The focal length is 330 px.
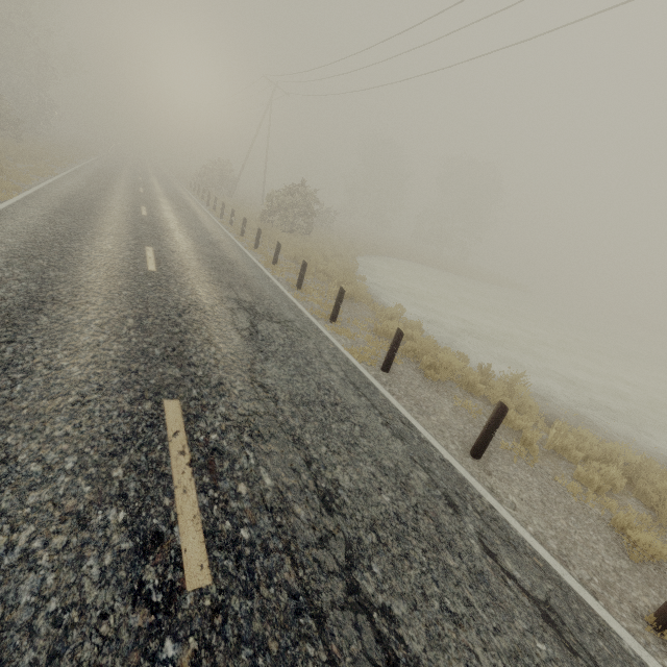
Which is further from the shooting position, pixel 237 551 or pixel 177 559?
pixel 237 551

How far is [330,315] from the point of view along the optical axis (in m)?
9.31

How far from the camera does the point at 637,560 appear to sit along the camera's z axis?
14.2ft

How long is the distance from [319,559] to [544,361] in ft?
47.4

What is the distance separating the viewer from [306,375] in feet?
18.8

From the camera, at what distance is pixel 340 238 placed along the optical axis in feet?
95.0

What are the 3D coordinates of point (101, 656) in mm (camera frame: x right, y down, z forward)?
(-1353, 1882, 1946)

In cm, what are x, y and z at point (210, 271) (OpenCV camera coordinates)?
(-348, -175, 941)

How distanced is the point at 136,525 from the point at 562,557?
467cm

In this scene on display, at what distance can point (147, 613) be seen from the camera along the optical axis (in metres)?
2.18

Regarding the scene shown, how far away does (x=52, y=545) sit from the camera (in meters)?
2.37

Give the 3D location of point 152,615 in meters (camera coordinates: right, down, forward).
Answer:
(-1.18, 1.84, 2.18)

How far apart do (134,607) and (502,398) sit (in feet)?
23.5

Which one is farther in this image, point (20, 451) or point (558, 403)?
point (558, 403)

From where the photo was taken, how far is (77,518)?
8.46 ft

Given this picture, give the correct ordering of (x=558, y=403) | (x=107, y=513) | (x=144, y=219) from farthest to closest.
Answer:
(x=144, y=219), (x=558, y=403), (x=107, y=513)

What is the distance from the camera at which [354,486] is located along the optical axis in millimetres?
3750

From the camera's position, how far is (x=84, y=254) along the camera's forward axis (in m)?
7.71

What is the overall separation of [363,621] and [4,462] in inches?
126

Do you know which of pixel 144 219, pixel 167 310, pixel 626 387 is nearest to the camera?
pixel 167 310

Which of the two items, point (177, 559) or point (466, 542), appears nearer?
point (177, 559)

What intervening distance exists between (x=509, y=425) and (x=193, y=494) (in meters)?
6.15
